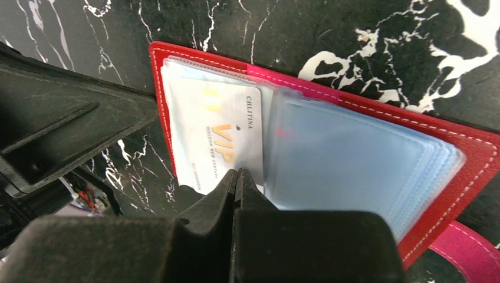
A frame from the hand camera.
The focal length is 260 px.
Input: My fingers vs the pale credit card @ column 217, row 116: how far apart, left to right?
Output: Best guess: 0.9 centimetres left.
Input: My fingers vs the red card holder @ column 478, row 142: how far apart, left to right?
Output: Best guess: 8.6 centimetres right.
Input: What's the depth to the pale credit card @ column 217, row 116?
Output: 13.6 centimetres.
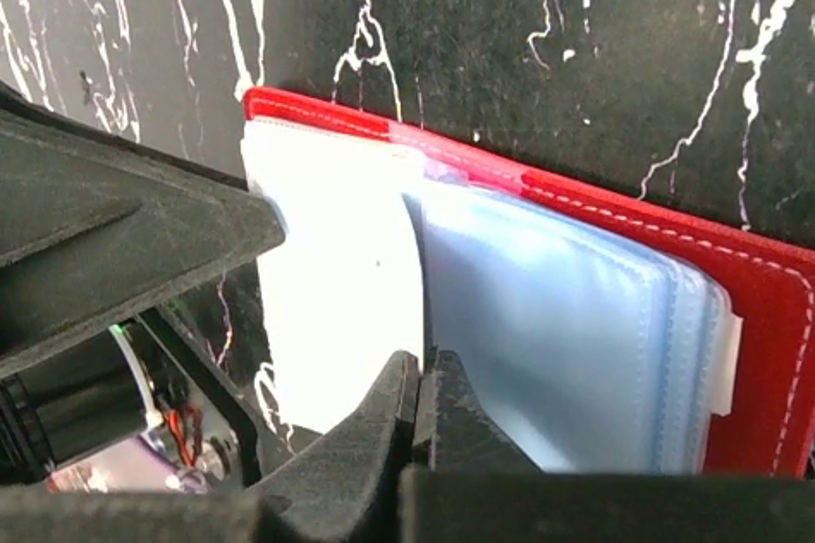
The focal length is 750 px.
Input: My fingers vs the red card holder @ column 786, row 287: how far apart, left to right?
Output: Best guess: 5.4 centimetres right.
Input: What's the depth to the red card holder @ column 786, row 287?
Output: 10.6 centimetres.
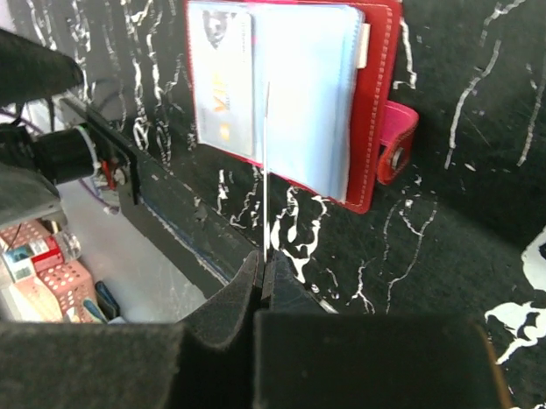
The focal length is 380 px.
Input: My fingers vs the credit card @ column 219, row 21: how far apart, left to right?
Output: Best guess: 3.0 centimetres left.
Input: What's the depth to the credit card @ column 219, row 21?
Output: 22.8 centimetres.
